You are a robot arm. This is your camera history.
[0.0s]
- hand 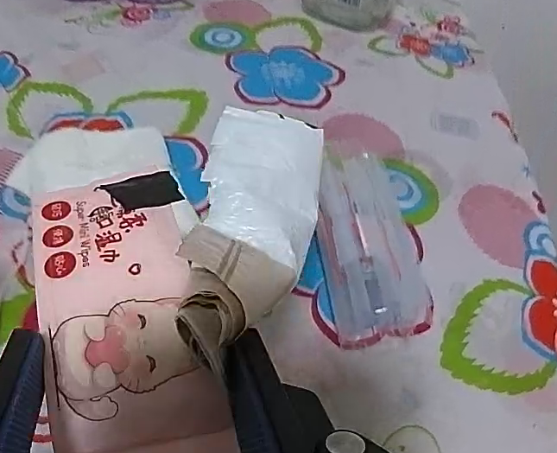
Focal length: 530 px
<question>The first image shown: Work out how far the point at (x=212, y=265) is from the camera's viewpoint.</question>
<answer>12.5 cm or so.</answer>
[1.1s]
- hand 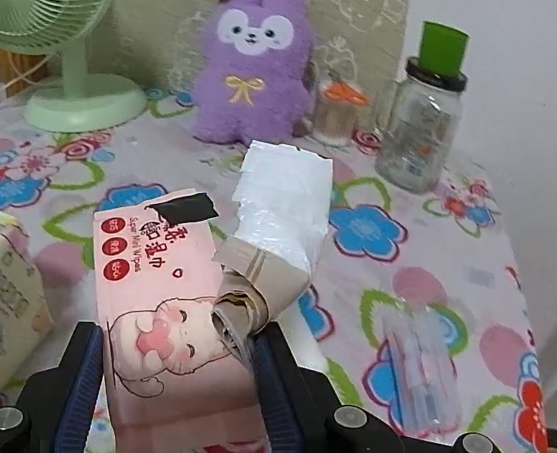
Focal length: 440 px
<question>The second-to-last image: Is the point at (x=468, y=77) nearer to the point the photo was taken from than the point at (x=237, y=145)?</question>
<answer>No.</answer>
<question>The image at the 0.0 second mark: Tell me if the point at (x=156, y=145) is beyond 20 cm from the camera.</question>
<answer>Yes.</answer>
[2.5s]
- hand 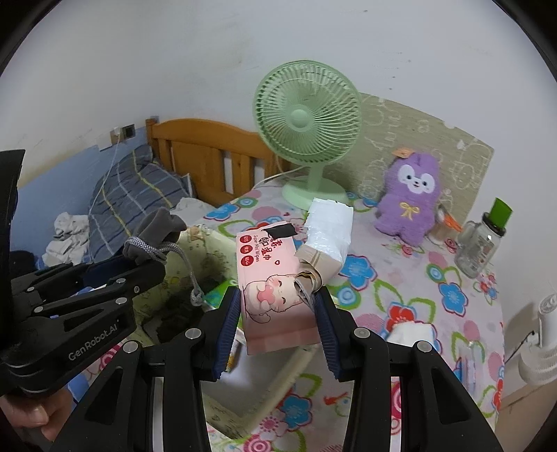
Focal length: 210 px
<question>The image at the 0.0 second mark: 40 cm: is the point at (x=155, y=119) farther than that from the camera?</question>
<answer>No.</answer>
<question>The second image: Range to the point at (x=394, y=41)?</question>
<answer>Depth: 53.4 cm.</answer>
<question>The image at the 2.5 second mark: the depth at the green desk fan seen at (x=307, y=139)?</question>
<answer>Looks like 35.5 cm.</answer>
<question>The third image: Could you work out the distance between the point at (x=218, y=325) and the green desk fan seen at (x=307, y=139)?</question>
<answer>I get 35.6 cm.</answer>
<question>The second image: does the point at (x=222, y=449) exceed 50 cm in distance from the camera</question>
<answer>No.</answer>
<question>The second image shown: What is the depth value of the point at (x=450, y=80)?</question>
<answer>Depth: 41.4 cm.</answer>
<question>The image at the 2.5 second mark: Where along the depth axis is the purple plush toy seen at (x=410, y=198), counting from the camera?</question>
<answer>Its depth is about 38.4 cm.</answer>
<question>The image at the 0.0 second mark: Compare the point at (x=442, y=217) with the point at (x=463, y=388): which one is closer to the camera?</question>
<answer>The point at (x=463, y=388) is nearer the lens.</answer>
